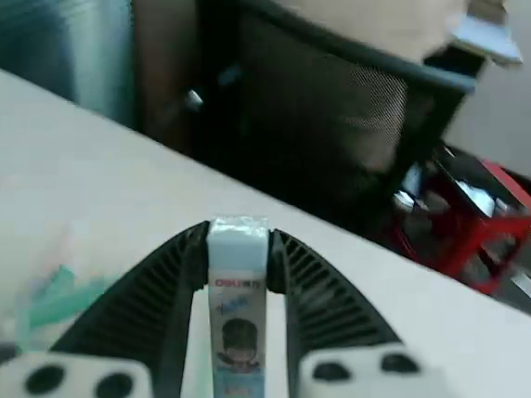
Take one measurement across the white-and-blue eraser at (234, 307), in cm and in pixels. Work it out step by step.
Physical size ≈ 1.9 cm
Endpoints: (209, 307), (265, 307)
Apparent size = 265 − 209 = 56 px
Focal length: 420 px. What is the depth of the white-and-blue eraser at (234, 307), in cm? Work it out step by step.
Depth = focal length × physical size / apparent size = 420 × 1.9 / 56 = 14.2 cm
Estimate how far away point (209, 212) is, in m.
0.558
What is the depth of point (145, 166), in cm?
59.4
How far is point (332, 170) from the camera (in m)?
0.850
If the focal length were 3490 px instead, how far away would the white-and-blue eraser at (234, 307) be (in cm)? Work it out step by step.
Depth = focal length × physical size / apparent size = 3490 × 1.9 / 56 = 118.4 cm
